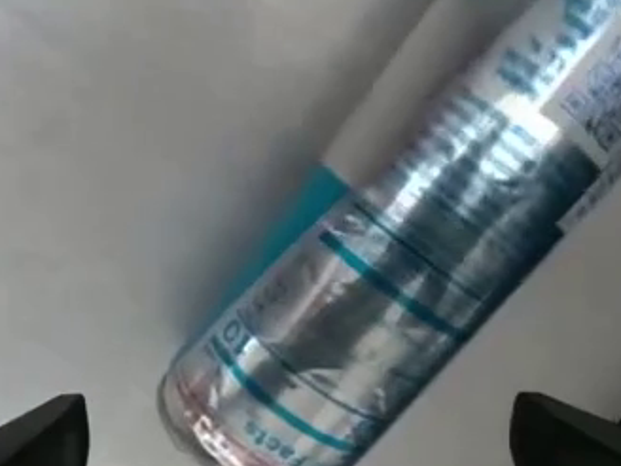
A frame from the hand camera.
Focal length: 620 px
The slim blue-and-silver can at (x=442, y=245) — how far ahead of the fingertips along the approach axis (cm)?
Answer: Approximately 2.4 cm.
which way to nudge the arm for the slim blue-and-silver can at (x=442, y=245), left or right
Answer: Right.
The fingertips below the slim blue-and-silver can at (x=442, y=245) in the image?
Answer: Yes.
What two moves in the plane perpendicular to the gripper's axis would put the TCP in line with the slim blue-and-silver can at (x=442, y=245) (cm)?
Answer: 2.8 cm right, then 2.7 cm up.
